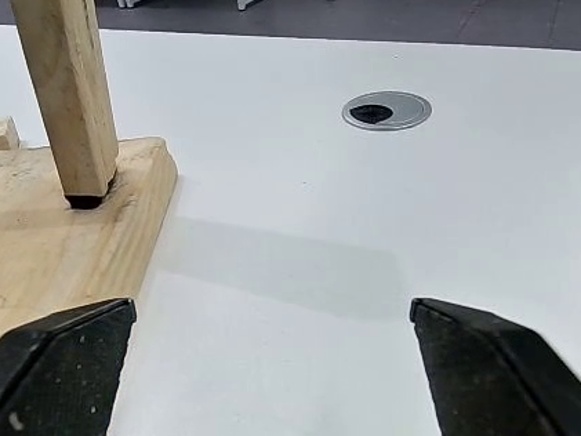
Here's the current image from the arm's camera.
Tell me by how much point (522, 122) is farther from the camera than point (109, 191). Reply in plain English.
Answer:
The difference in camera distance, point (522, 122) minus point (109, 191), is 6.2 cm.
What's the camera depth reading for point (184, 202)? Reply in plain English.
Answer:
The camera is separated from point (184, 202) by 26.2 cm.
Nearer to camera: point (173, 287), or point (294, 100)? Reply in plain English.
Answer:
Looking at point (173, 287) and point (294, 100), the camera sits closer to point (173, 287).
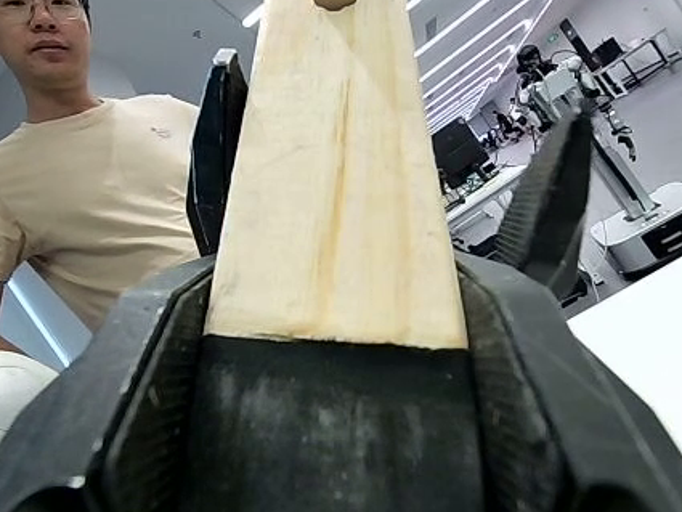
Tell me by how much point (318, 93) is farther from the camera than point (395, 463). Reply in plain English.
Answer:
The difference in camera distance, point (318, 93) minus point (395, 463), is 3.1 cm.
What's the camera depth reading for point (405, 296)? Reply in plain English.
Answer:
The camera is separated from point (405, 296) by 7.6 cm.
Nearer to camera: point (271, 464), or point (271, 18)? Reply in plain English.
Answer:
Looking at point (271, 464) and point (271, 18), the camera sits closer to point (271, 464).
